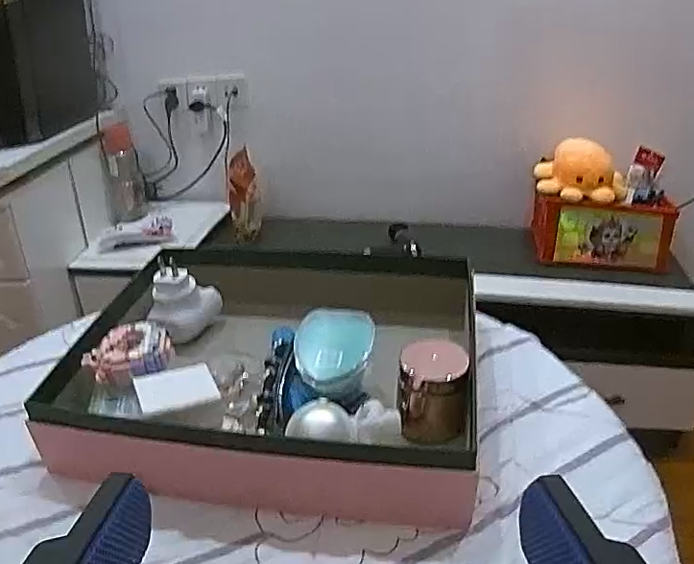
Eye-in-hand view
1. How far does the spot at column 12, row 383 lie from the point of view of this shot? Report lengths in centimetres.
43.5 centimetres
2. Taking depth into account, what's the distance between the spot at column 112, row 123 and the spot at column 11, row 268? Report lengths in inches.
19.6 inches
